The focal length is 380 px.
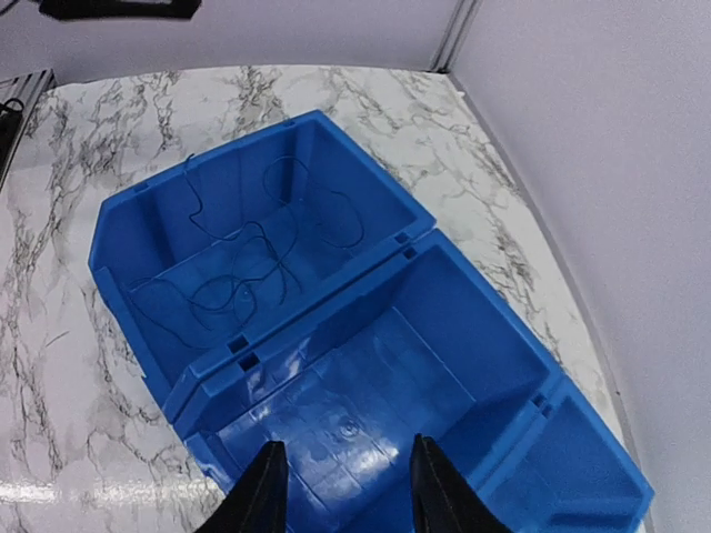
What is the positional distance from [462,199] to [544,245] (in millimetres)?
130

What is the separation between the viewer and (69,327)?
0.955ft

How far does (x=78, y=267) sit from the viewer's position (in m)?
0.32

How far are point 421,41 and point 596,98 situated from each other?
374mm

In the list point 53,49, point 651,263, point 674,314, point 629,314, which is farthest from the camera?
point 53,49

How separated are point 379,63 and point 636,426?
726mm

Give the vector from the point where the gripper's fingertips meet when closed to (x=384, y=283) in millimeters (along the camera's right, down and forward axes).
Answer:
(26, -38, 171)

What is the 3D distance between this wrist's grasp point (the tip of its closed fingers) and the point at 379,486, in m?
0.23

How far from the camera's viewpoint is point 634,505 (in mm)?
207

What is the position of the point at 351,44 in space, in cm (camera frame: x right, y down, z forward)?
(0.9, -39.2, 61.2)

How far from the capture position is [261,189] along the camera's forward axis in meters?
0.35

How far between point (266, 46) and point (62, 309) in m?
0.51

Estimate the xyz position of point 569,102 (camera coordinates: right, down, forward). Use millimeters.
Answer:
(299, -216, 423)

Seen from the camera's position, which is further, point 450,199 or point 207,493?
point 450,199

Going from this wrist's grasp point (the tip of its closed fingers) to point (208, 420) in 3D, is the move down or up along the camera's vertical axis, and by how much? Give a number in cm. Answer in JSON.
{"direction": "down", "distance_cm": 5.2}

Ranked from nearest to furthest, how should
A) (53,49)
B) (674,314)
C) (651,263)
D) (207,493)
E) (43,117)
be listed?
(207,493)
(674,314)
(651,263)
(43,117)
(53,49)

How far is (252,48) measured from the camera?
1.854ft

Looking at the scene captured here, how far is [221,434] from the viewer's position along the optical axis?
0.915 feet

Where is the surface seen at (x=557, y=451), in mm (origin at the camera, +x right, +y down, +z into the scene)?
(183, 163, 271)

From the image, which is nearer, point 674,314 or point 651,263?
point 674,314

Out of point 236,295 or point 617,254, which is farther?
point 617,254

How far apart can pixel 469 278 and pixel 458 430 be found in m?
0.14

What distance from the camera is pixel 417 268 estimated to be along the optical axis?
0.31m

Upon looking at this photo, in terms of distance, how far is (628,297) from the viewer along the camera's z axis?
37.7 cm

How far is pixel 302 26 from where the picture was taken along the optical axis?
0.55 m

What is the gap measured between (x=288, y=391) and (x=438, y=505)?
256mm

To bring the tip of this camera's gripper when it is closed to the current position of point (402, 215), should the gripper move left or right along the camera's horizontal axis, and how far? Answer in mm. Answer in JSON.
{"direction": "right", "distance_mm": 43}
